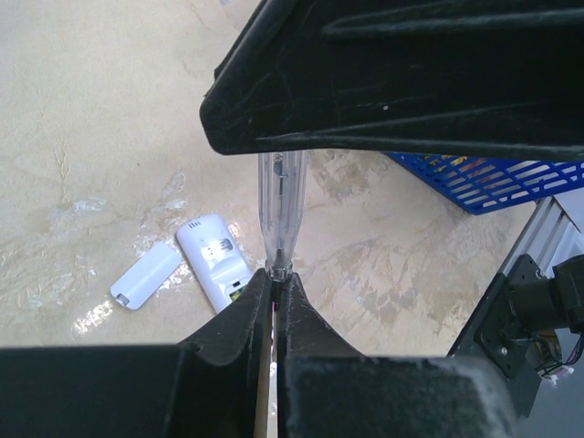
Looking at this photo, what's the depth of the spot at (321, 335)? [mm] Number only. 83
Which is further off, the spot at (497, 62) or the spot at (137, 292)? spot at (137, 292)
How far back from the lens is the spot at (242, 255)? [mm] Number only. 327
Is the spot at (245, 337) at less than 56 millimeters from the camera? Answer yes or no. No
How much is the distance from the spot at (137, 292) to the spot at (242, 255)? [mm] Number only. 93
What's the distance to the spot at (29, 80) from the camera position? [mm] Number only. 310
Need depth of the spot at (151, 201) from the camera. [mm] Number only. 321
Next, the distance between the spot at (151, 201) and the spot at (29, 80). [mm] Number only. 148
